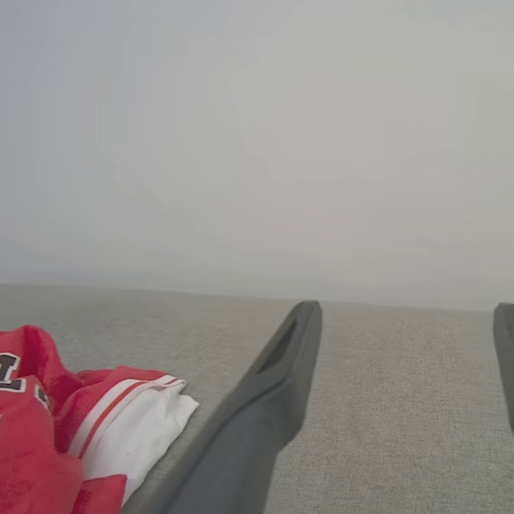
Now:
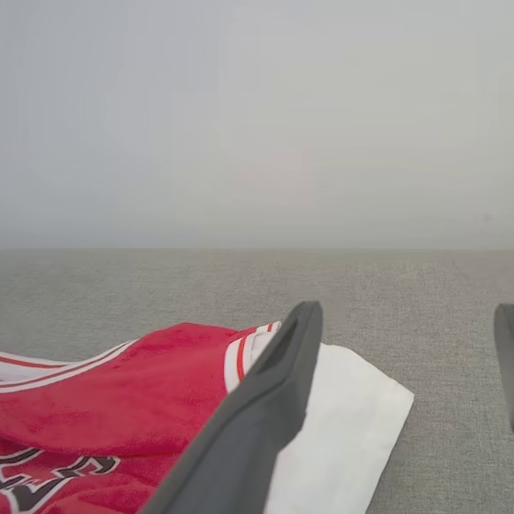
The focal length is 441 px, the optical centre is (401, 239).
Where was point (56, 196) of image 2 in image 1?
[132, 243]
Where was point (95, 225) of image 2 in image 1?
[162, 271]
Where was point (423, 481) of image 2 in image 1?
[469, 513]
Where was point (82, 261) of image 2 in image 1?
[156, 300]
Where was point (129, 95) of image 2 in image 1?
[212, 160]
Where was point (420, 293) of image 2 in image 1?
[463, 347]
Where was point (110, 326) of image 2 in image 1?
[183, 356]
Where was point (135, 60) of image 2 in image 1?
[222, 131]
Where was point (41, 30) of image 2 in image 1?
[148, 102]
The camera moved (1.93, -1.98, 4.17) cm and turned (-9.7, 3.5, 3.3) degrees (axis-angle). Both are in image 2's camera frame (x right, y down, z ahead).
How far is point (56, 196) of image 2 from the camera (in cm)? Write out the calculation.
In image 1: (132, 243)
Lens distortion: too large to triangulate
Depth ≈ 56.3 cm
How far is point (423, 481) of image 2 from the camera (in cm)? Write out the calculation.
In image 1: (469, 513)
Lens distortion: small
Corrected for the turn = (469, 513) rotated by (9.7, -3.5, -3.3) degrees = (449, 414)
Disparity in y = 414 − 481 = -67 px
Pixels from centre = 414 − 239 = 175 px
Depth = (focal length × move down − pixels from centre × move ahead) / disparity = (441 × (-1.98) − 175 × 4.17) / (-67) = (-873.18 − 729.75) / (-67) = -1602.93 / (-67) = 23.9 cm
